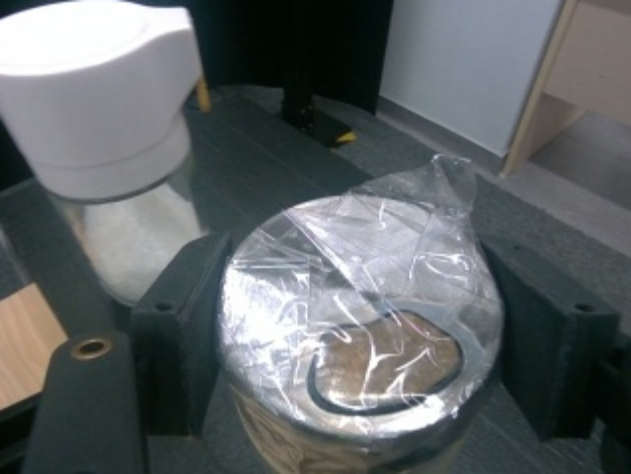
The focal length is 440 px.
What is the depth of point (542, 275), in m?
0.084
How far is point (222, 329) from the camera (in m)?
0.085
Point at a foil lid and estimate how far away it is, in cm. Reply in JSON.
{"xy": [362, 309], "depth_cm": 8.5}
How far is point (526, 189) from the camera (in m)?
1.685
